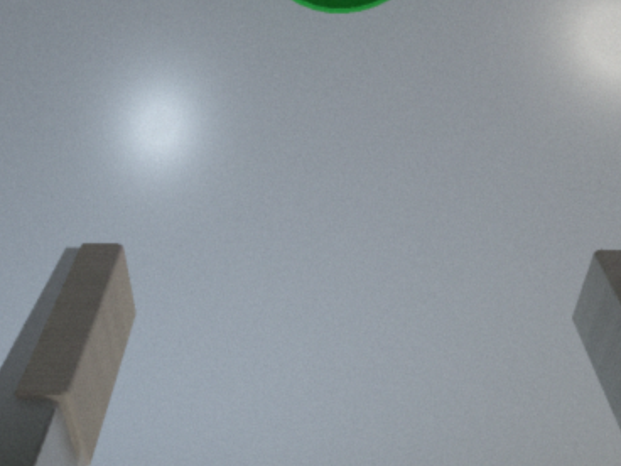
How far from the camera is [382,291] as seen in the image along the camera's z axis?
592mm

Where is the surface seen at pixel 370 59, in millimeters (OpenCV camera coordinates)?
(41, -117, 437)

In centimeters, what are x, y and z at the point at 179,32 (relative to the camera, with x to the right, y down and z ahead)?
(-8.4, -12.9, 41.7)

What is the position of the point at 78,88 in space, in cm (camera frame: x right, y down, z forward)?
(-15.5, -9.7, 44.0)

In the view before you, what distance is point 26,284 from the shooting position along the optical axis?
22.06 inches

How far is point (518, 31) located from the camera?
1.406ft

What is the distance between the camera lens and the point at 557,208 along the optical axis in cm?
53.7

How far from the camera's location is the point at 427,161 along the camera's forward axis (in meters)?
0.497

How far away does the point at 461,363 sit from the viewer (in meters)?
0.670

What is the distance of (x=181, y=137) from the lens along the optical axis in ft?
1.544

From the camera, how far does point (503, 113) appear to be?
0.472 m

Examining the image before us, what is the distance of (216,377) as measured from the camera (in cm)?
66.0
